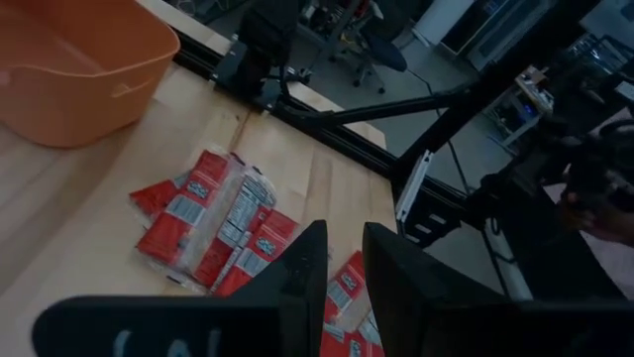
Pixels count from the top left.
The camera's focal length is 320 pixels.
For the fingertips to be even with the red popcorn bag seen at (347, 286), the arm must advance 26 centimeters.
For the fingertips to be even with the barcode seen at (183, 208), the arm must advance 23 centimeters.
For the fingers to line up with the barcode seen at (183, 208), the hand should shift 16 centimeters left.
